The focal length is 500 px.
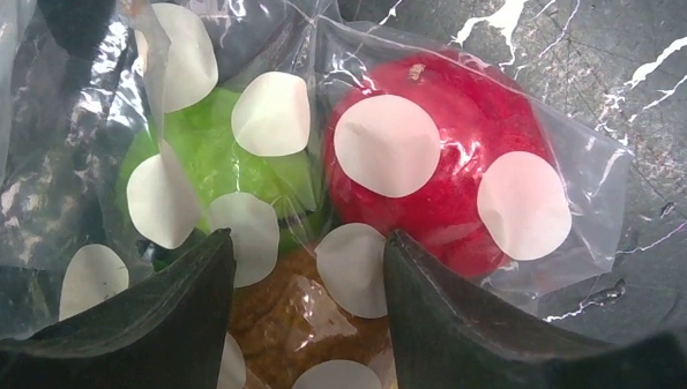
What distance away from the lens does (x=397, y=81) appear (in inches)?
5.64

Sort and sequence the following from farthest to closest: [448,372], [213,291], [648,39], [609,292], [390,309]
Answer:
[609,292] → [648,39] → [390,309] → [213,291] → [448,372]

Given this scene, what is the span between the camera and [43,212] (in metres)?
0.132

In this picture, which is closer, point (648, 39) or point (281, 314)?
point (281, 314)

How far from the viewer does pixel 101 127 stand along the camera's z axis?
5.48 inches

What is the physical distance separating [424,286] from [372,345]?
51 mm

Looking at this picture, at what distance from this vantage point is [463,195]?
141 mm

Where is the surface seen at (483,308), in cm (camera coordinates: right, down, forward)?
(2.4, 2.0, 8.9)

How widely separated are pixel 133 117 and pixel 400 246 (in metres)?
0.084

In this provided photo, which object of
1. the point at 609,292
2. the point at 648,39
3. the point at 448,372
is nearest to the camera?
the point at 448,372

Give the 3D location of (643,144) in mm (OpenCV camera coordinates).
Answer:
(110, -18, 189)

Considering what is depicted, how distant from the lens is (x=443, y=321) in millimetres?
85

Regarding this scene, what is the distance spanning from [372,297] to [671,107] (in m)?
0.131

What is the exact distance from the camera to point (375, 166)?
0.141 metres

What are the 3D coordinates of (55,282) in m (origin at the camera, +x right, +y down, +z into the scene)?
(-0.081, 0.025, 0.137)

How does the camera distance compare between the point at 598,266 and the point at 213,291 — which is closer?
the point at 213,291

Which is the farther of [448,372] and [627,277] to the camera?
[627,277]

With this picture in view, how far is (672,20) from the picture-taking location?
17.8 cm

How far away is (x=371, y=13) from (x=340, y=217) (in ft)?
0.324

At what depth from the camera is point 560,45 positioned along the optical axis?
0.189 meters

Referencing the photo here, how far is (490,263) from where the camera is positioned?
14.9cm

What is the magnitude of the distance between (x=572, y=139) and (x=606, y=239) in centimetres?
4.1

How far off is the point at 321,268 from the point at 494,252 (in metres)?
0.050
